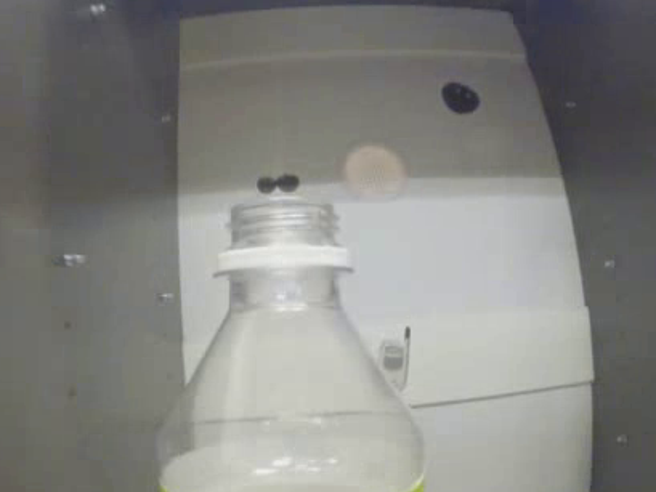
Comparing point <130, 241> with the open grey cabinet at pixel <26, 246>, the nearer to the camera is the open grey cabinet at pixel <26, 246>.
Of point <252, 170> and point <639, 18>, the shallower in depth is point <639, 18>.
Point <518, 459> is at a depth of 0.392 meters.
